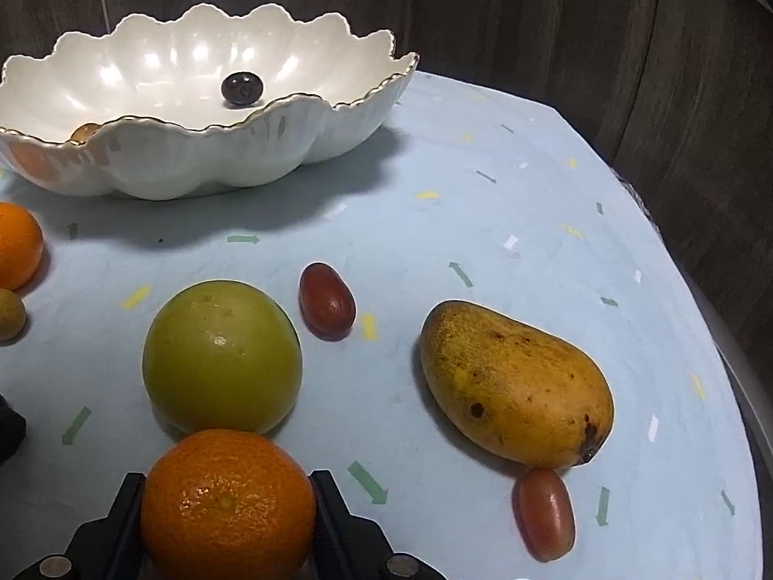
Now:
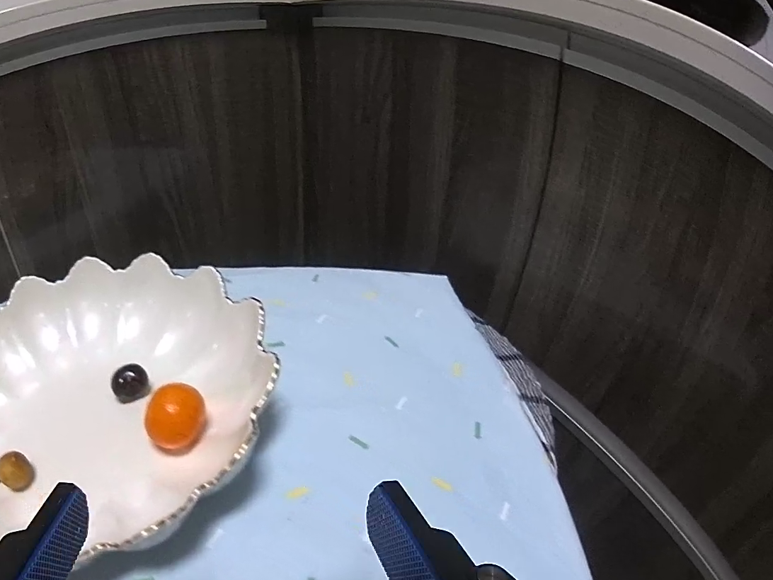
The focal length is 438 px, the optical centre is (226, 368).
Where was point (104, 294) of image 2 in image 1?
[218, 30]
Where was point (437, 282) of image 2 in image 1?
[548, 109]
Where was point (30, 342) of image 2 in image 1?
[130, 61]
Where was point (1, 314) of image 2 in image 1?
[103, 39]
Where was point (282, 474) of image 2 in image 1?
[408, 178]
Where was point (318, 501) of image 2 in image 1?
[450, 205]
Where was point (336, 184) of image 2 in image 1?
[444, 30]
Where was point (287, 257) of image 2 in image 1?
hidden
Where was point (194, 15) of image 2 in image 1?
out of view
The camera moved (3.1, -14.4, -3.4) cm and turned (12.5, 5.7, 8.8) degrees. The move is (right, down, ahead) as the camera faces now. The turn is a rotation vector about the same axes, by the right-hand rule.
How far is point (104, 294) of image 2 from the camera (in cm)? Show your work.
In image 1: (218, 30)
Lens distortion: too large to triangulate
Depth by eye: about 38.2 cm
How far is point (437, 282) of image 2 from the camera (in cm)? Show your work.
In image 1: (548, 109)
Lens distortion: too large to triangulate
Depth by eye: about 41.6 cm
